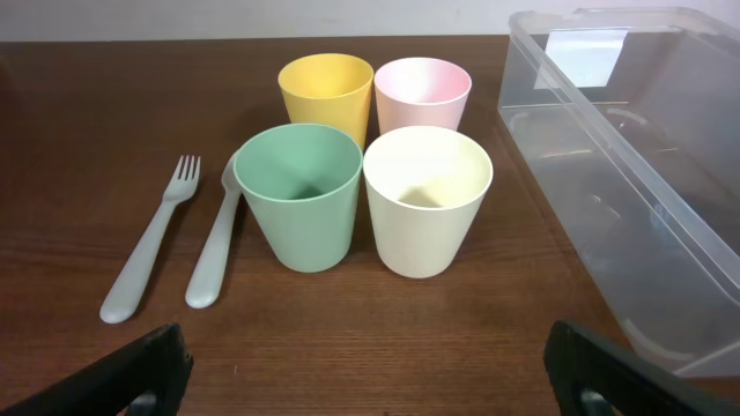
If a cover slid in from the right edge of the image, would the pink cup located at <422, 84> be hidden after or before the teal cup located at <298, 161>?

Before

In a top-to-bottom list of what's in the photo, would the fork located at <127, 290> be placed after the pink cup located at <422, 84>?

Yes

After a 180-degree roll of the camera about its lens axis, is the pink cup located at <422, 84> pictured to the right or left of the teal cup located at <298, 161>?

Left

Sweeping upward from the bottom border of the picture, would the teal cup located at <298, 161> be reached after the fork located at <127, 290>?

Yes

